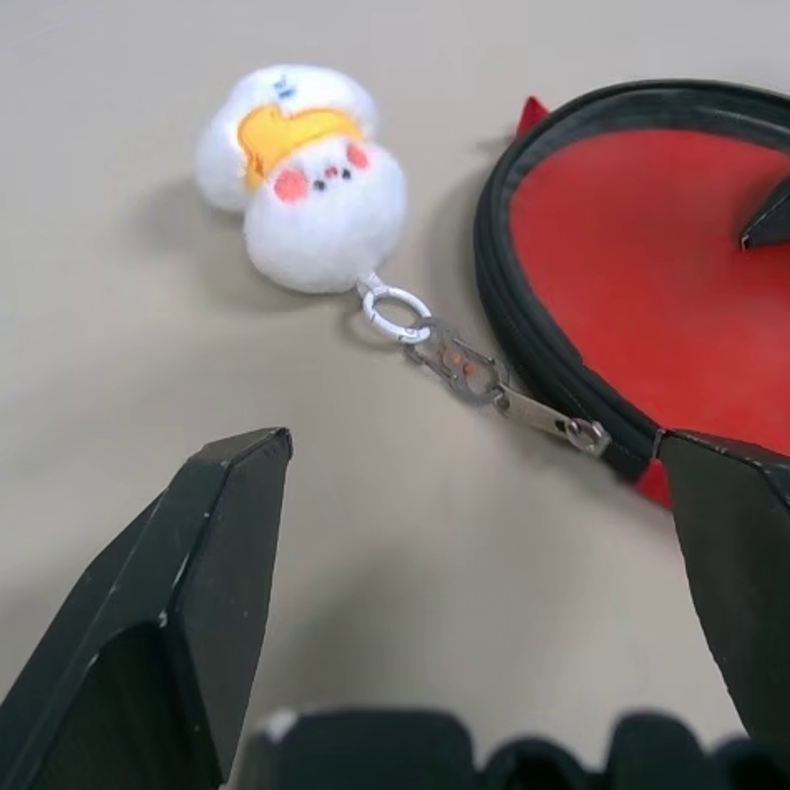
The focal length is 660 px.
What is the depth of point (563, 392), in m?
0.160
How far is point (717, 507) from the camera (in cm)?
8.5
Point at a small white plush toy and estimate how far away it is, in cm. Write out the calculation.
Location: (287, 158)
Edges: (239, 81), (376, 267)
Apparent size = sqrt((376 - 239)^2 + (267 - 81)^2) = 231 px
True size: about 6.3 cm
Distance from the camera = focal length * true size / apparent size = 660 * 6.3 / 231 = 18.0 cm
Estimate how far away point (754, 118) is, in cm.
24.0
